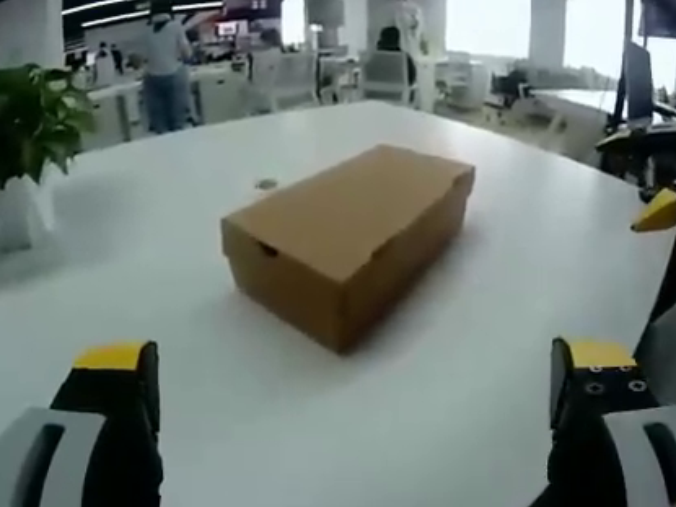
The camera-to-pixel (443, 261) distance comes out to 41.6cm.
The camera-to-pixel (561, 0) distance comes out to 307.5cm.
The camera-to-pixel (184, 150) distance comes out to 79.6cm.
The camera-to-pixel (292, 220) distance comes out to 32.5cm.
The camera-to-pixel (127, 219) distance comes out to 50.8cm.
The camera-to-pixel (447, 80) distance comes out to 420.0cm.
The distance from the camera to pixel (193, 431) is 23.5cm.
